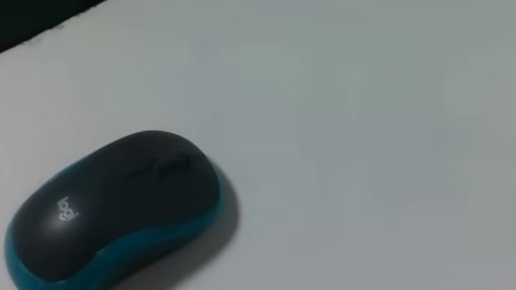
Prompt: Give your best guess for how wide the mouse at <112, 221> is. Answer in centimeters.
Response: 5.6

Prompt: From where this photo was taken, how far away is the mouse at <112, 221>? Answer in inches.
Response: 14.5

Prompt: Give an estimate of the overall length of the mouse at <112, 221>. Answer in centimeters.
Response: 9.7

